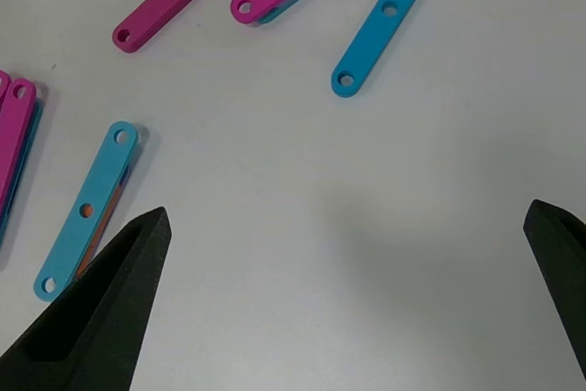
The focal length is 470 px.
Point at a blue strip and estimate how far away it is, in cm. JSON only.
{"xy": [112, 160], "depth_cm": 28.5}
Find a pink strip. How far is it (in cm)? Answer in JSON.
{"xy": [4, 149], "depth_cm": 29.7}
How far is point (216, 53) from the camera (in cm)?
29.6
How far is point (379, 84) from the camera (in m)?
0.277
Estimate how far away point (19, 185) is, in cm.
30.6
